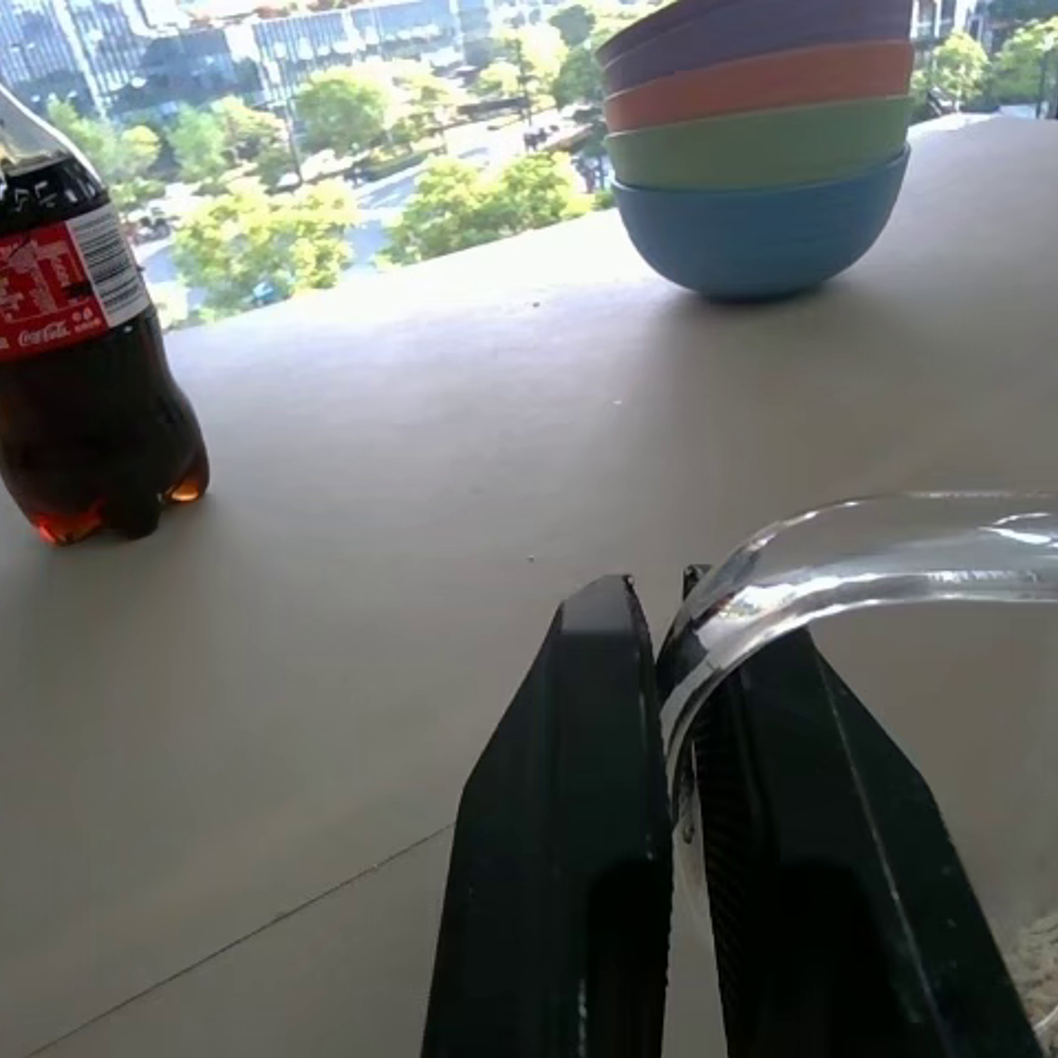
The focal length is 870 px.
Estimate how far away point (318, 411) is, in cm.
34.5
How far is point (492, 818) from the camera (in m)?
0.065
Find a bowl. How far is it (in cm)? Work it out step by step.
Pixel: (772, 243)
Edges: (638, 246), (889, 218)
Span in the image = √((889 - 638)² + (246 - 218)²) = 253 px
True span ≈ 11.1 cm
Distance from the camera = focal length × true span / span in the image = 870 × 11.1 / 253 = 38.2 cm
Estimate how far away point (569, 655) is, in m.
0.076
